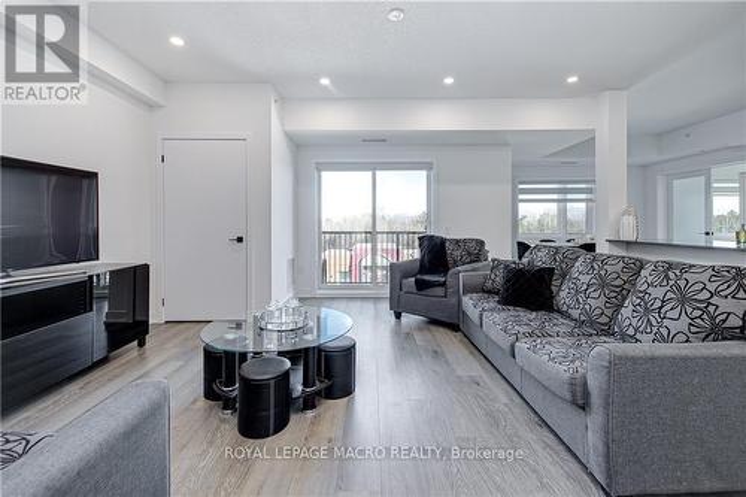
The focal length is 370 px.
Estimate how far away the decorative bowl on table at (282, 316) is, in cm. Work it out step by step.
Edges: (257, 318), (307, 318)
Real size: about 33.8 cm
Size in the image = 307 - 257 = 50 px
Distance from the camera = focal length * real size / size in the image = 370 * 33.8 / 50 = 250.1 cm
